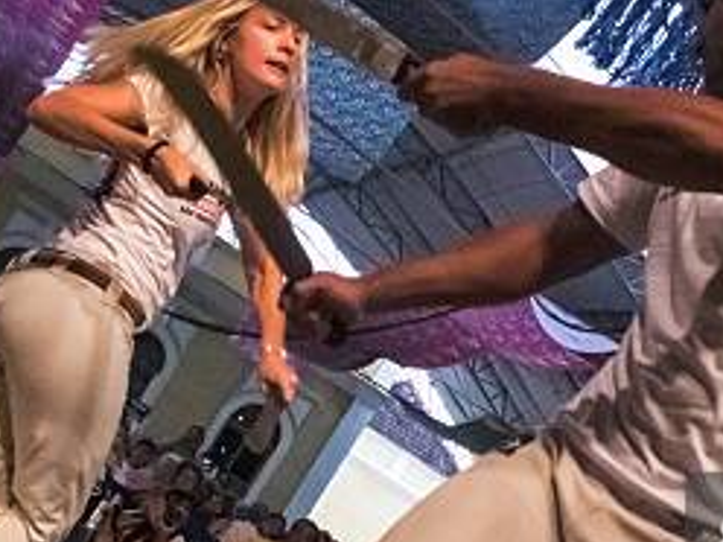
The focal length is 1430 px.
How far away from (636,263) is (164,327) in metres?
16.1

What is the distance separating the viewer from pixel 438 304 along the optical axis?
7.24 ft

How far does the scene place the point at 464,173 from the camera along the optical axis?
18.8 m

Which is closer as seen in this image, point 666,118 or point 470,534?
point 666,118

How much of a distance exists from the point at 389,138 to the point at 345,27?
1565cm

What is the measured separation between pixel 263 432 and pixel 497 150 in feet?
46.8

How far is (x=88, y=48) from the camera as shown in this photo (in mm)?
3515

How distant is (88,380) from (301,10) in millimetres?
1719

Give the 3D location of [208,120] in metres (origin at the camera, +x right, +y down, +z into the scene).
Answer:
(-0.19, -0.19, 1.89)

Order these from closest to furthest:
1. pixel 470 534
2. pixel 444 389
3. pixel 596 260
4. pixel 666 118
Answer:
pixel 666 118
pixel 470 534
pixel 596 260
pixel 444 389

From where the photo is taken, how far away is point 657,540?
1791 millimetres

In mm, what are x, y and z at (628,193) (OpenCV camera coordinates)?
(404, -118, 2151)

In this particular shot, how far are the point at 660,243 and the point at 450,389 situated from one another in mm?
25500

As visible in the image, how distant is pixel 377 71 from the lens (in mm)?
1629

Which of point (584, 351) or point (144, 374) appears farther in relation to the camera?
point (144, 374)

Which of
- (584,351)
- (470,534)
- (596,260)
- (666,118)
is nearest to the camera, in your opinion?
(666,118)

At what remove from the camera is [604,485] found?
1838 millimetres

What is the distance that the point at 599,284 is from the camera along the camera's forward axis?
57.2 ft

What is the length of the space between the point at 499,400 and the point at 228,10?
22440 mm

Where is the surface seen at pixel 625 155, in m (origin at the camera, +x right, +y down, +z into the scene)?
(0.29, -0.13, 1.55)

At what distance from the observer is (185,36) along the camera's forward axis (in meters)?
3.31

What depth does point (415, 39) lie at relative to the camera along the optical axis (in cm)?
1179

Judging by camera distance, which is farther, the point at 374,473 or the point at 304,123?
the point at 374,473
